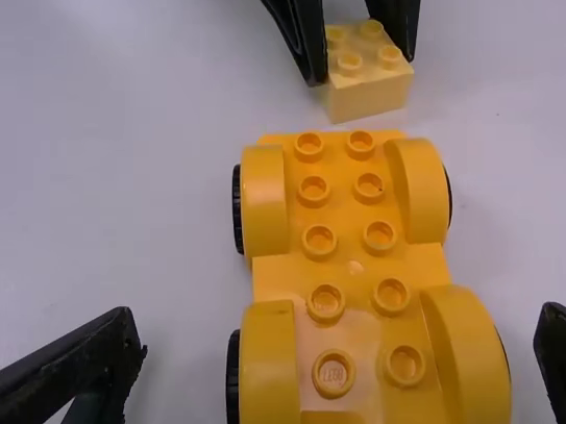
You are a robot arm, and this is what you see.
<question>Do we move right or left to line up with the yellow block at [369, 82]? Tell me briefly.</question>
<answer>Right, I think.</answer>
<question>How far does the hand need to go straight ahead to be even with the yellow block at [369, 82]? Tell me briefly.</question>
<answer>Close to 3.1 in.</answer>
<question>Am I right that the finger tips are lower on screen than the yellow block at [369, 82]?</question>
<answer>Yes.</answer>
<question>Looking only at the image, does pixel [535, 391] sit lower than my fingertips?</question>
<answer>Yes.</answer>
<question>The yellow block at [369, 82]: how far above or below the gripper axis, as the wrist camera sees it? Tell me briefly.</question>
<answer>1.5 in up relative to the gripper axis.</answer>
